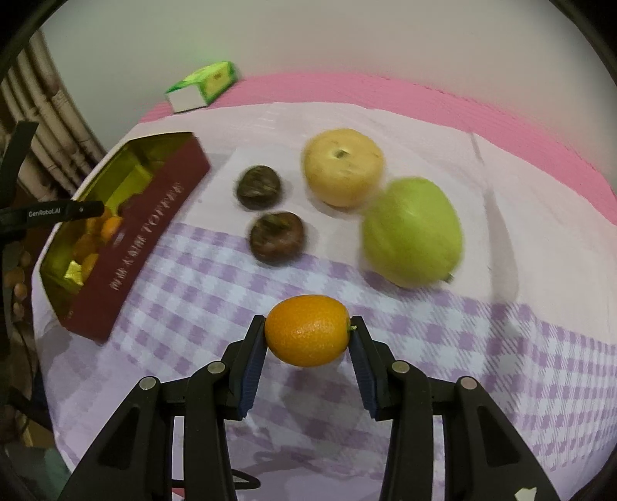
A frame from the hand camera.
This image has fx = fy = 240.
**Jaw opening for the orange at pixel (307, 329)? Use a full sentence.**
A grasp on the orange at pixel (307, 329) requires a jaw opening of about 1.5 inches.

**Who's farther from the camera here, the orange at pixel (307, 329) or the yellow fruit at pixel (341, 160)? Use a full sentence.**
Between the orange at pixel (307, 329) and the yellow fruit at pixel (341, 160), the object deeper in the scene is the yellow fruit.

